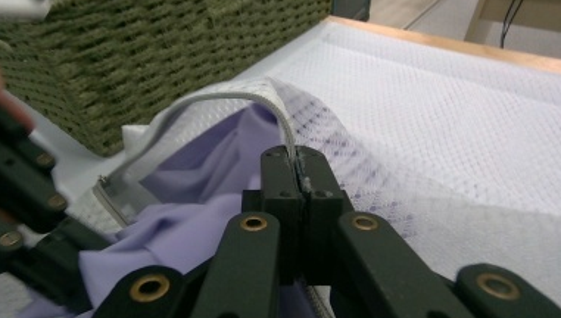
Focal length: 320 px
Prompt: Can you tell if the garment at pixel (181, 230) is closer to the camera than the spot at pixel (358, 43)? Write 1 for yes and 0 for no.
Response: 1

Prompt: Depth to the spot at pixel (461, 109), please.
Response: about 29 cm

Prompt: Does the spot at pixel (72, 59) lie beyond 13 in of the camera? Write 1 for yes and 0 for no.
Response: 0

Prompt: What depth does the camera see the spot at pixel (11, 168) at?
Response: about 12 cm

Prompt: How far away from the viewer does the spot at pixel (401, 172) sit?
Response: about 24 cm

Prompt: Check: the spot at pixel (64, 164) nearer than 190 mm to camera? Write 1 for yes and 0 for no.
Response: 0

